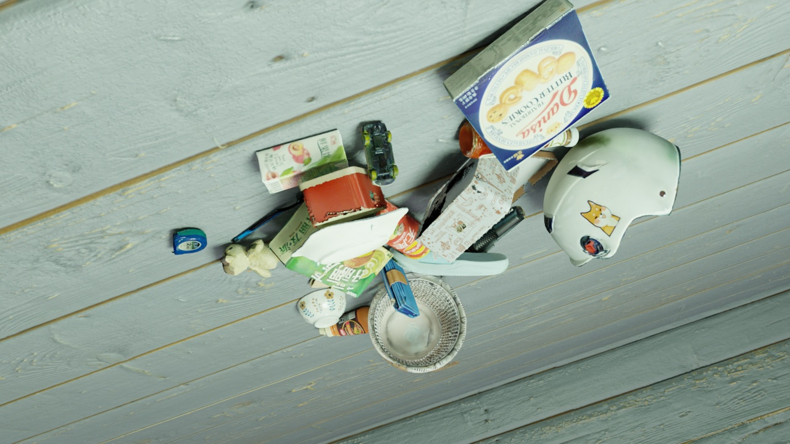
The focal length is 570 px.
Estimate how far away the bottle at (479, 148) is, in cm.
90.3
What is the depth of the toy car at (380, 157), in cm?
81.2
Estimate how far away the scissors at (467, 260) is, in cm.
134.2
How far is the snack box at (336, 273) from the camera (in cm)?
101.4
